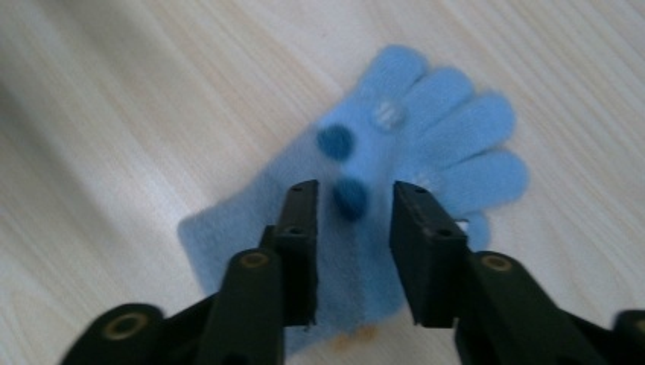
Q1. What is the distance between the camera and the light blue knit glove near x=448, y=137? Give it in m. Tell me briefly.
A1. Close to 0.110 metres.

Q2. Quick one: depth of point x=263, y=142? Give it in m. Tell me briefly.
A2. I'd estimate 0.143 metres.

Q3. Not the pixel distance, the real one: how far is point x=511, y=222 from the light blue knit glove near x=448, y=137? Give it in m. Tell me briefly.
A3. ~0.057 metres

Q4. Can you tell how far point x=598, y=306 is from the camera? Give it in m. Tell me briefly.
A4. 0.134 metres, roughly.

